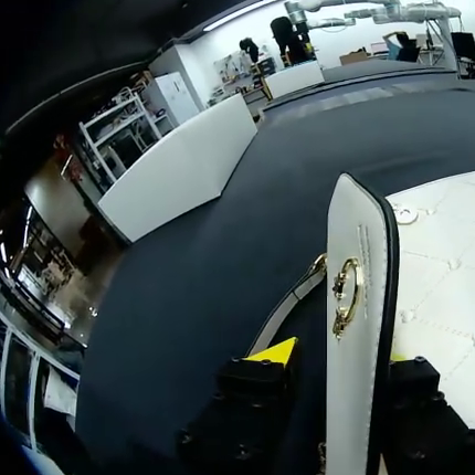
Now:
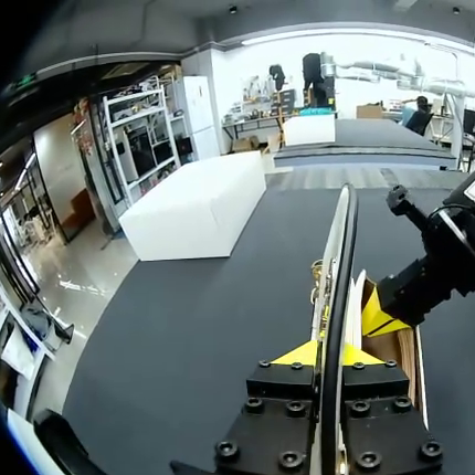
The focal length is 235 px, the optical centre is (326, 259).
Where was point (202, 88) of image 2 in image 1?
[177, 83]
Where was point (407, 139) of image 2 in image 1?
[400, 65]
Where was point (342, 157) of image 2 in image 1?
[336, 90]
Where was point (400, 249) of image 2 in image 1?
[429, 137]
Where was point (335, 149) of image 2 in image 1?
[326, 86]
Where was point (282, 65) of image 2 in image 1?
[251, 38]
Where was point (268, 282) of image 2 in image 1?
[270, 205]
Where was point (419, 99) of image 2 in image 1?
[401, 35]
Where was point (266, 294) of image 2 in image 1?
[269, 218]
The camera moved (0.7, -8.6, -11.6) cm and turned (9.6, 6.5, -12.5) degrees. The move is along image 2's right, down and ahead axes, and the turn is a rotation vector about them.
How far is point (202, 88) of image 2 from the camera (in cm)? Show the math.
Match in image 1: (177, 83)
Lens distortion: too large to triangulate
Depth by eye: about 334.7 cm
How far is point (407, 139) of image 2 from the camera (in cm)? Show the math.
Match in image 1: (400, 65)
Lens distortion: too large to triangulate
Depth by eye: about 148.2 cm
